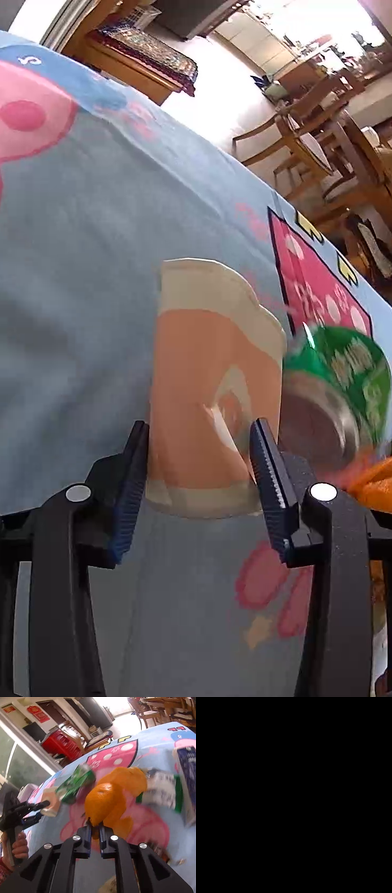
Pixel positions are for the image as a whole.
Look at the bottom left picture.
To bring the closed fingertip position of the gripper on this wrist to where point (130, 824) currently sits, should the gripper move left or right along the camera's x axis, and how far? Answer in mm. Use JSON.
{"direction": "right", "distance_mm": 50}

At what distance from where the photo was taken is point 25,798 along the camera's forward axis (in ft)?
2.08

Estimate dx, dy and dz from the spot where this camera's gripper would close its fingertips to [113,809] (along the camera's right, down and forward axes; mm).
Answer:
(23, -23, -12)

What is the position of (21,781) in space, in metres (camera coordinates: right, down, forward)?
(-0.774, -0.142, 0.692)

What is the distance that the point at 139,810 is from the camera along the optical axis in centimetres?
12.5

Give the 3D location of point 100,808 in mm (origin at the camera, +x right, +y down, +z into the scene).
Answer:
(3, 15, 105)

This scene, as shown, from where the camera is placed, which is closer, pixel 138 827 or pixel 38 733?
pixel 138 827

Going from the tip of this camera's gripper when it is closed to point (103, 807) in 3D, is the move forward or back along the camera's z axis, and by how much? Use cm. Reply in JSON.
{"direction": "back", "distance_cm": 2.2}

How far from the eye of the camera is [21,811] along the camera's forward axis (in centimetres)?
16.6

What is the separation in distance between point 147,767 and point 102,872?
195 mm

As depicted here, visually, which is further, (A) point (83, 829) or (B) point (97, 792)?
(B) point (97, 792)

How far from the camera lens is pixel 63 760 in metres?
1.12

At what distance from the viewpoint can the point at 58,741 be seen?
1.06m

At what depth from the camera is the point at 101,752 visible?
0.964 feet

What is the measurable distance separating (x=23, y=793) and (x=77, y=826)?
751mm

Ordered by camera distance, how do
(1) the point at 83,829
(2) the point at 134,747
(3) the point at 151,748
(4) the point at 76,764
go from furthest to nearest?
1. (4) the point at 76,764
2. (2) the point at 134,747
3. (3) the point at 151,748
4. (1) the point at 83,829

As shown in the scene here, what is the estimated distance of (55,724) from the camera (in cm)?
146.7

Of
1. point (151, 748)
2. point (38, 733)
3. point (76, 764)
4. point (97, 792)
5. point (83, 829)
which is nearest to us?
point (83, 829)

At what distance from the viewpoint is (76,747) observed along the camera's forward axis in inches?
51.05

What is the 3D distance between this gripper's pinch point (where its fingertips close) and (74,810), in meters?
0.09

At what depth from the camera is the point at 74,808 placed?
20.7 cm

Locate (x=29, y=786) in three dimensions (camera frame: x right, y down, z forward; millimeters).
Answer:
(-595, -84, 650)

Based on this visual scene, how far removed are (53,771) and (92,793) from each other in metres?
0.51

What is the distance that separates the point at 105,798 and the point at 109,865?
0.312 ft

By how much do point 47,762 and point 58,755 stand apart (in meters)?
0.78

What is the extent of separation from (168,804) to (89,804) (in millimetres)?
111

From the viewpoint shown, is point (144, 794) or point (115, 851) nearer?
point (115, 851)
